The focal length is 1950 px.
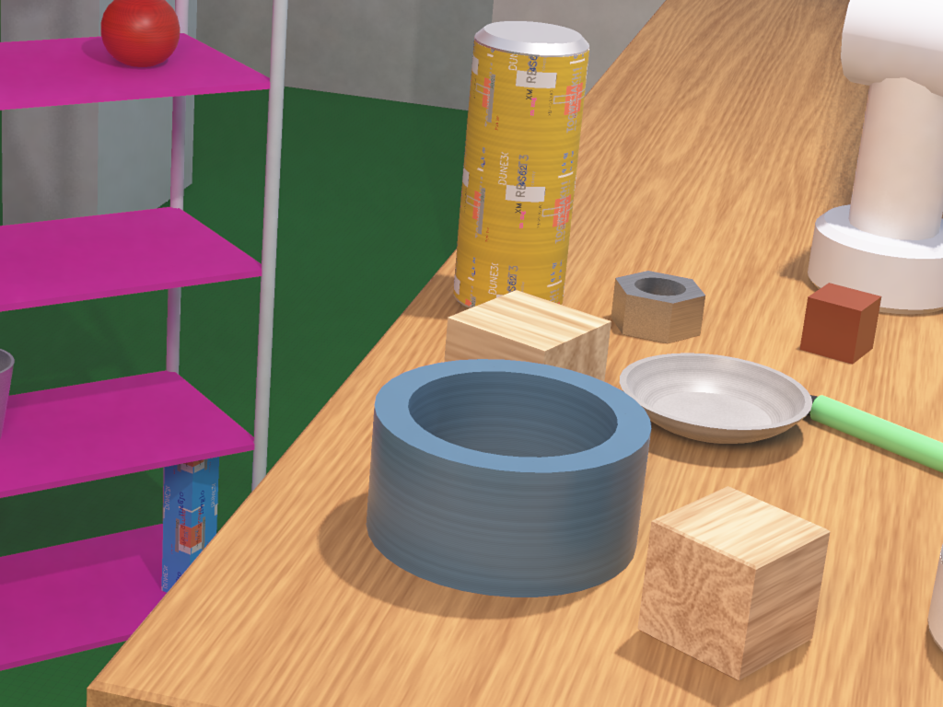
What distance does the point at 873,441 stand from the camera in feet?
2.69

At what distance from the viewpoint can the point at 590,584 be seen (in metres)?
0.69

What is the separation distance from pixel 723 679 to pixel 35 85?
4.535ft

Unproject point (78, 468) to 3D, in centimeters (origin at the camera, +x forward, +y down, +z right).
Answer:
(201.5, 11.8, -40.5)

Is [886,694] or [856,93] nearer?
[886,694]

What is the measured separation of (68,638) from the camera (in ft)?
6.84

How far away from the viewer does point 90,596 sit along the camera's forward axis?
2.17 meters

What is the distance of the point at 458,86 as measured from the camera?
167.67 inches

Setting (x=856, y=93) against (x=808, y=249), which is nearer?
(x=808, y=249)

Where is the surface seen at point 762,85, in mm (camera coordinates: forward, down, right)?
(1410, -194, 210)

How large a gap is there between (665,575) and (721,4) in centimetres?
110.3

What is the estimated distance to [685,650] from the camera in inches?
25.51

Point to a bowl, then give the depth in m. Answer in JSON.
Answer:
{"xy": [715, 397], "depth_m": 0.848}

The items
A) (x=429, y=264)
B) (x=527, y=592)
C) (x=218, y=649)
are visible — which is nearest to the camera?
(x=218, y=649)

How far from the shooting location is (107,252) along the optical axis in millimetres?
2039

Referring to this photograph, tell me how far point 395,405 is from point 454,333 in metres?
0.09

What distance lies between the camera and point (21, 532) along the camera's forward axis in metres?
2.31

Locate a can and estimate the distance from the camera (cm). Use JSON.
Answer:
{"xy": [519, 161], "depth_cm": 89.0}

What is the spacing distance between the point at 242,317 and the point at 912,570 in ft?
7.73
